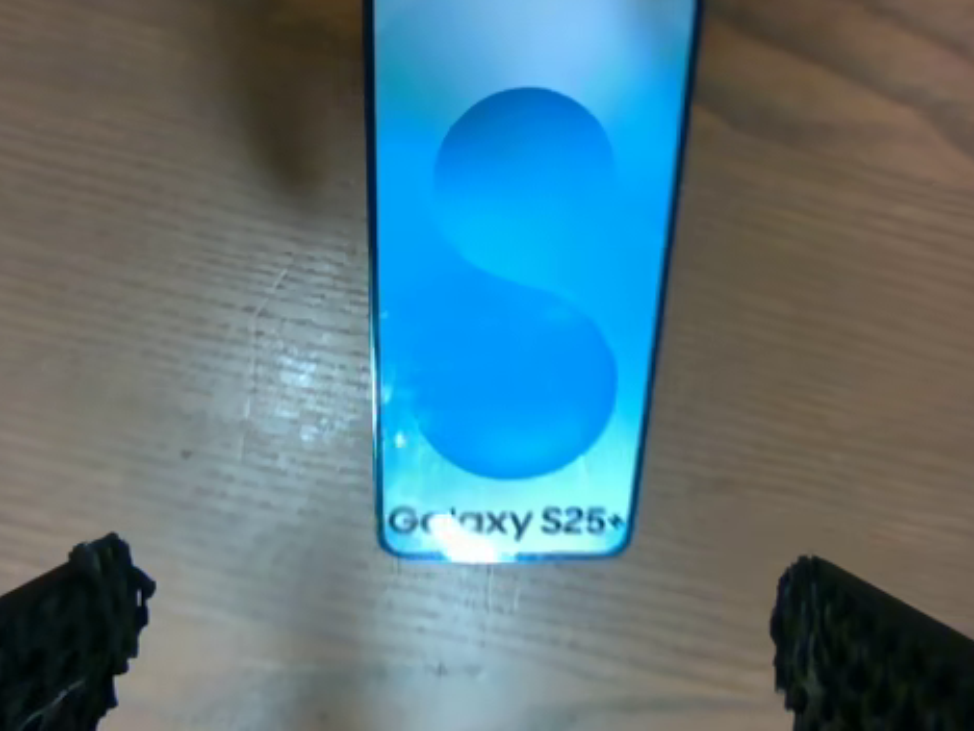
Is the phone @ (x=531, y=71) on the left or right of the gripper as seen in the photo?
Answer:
right
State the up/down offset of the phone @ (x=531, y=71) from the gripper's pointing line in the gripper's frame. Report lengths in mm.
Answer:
up 63 mm
